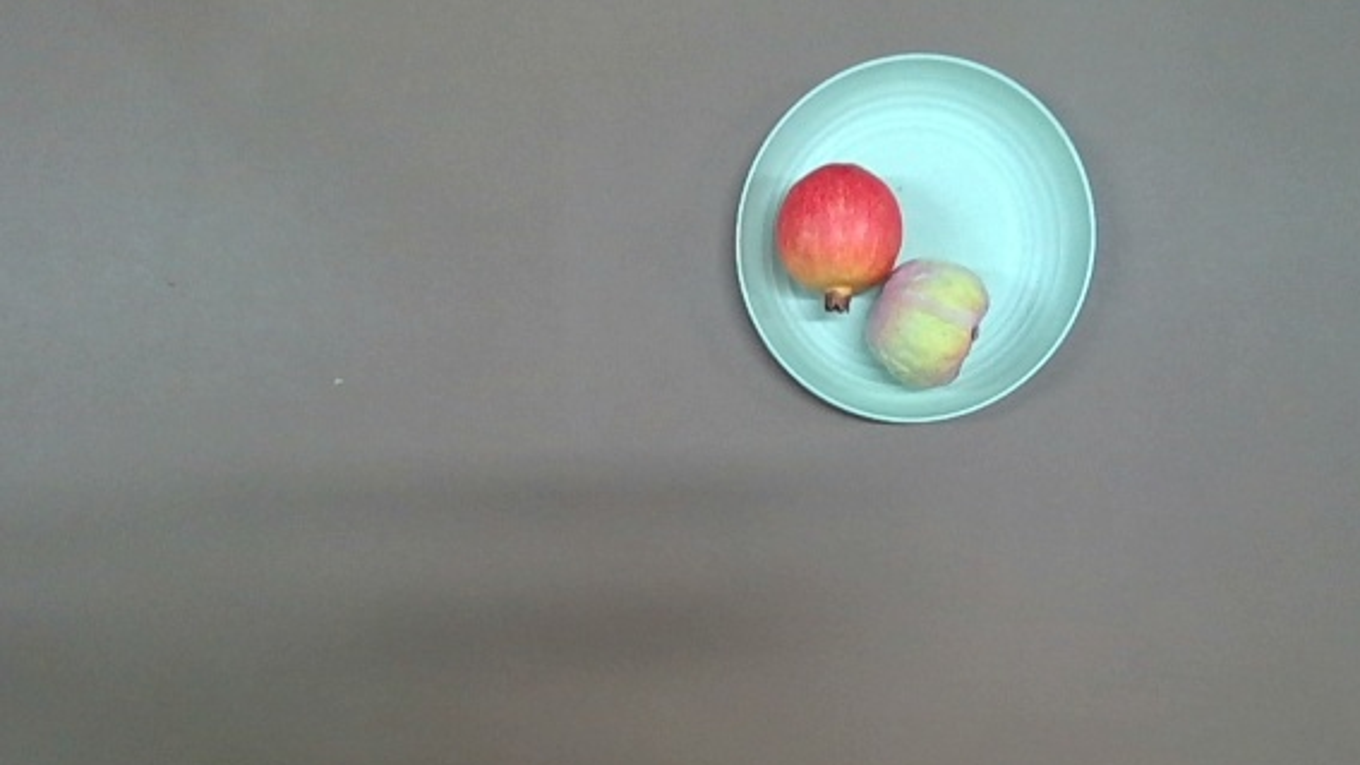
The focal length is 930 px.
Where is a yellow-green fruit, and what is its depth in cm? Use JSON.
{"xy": [924, 322], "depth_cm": 54.1}
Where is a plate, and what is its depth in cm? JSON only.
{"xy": [984, 169], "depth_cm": 59.0}
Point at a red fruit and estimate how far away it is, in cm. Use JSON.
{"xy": [840, 217], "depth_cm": 53.4}
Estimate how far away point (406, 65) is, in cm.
59.3
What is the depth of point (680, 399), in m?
0.623
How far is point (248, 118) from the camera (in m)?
0.601
